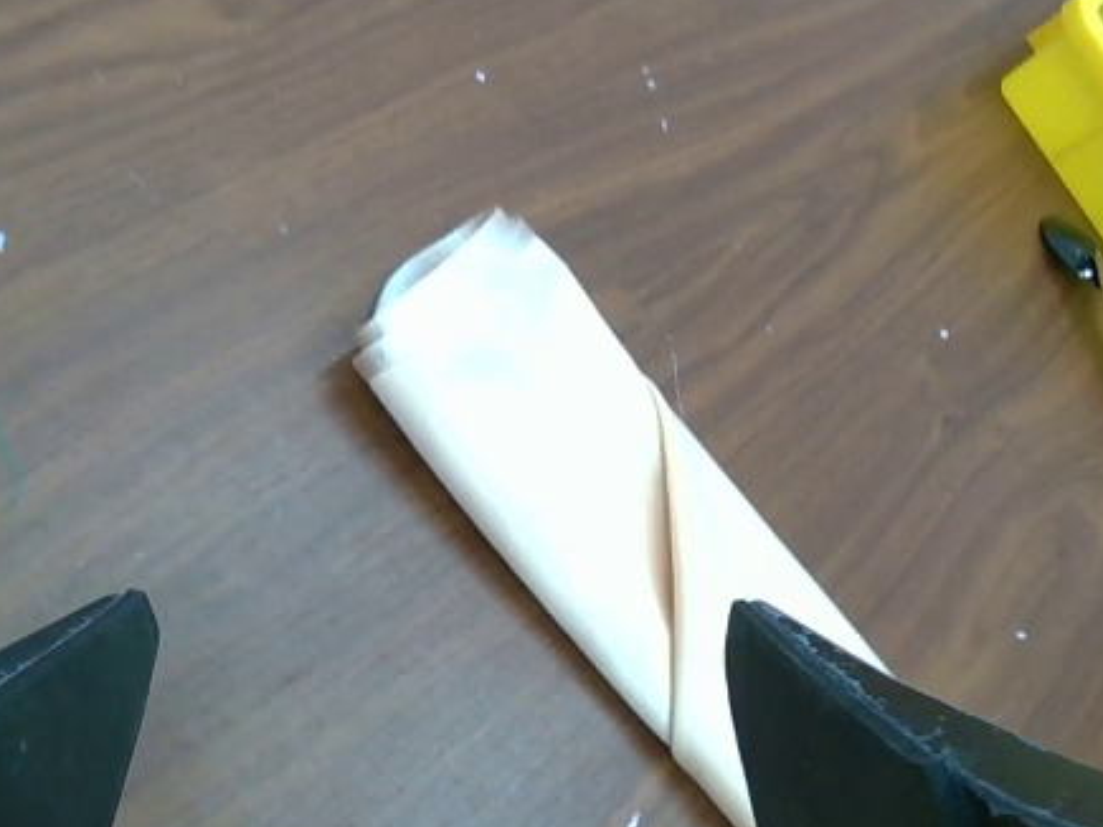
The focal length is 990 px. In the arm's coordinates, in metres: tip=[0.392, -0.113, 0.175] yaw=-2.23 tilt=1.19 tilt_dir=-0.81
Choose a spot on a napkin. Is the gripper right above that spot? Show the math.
Napkin: at (488, 351)
Going straight down, the gripper lands at: (254, 705)
Offset right in the picture ≈ 0.061 m
Offset up in the picture ≈ 0.112 m
Picture right, in the arm's axes = (cos(yaw), sin(yaw)) = (cos(-2.23), sin(-2.23)) = (-0.612, -0.790)
Picture up, in the arm's axes = (-sin(yaw), cos(yaw)) = (0.790, -0.612)
Move = offset right × picture right + offset up × picture up = 0.061 × (-0.612, -0.790) + 0.112 × (0.790, -0.612) = (0.051, -0.117) m
New position = tip + move = (0.392, -0.113) + (0.051, -0.117) = (0.443, -0.230) m
Length of the move = √(0.051² + (-0.117)²) = 0.128 m
Lined up (within 0.02 m)? 0.128 ≥ 0.02, so no
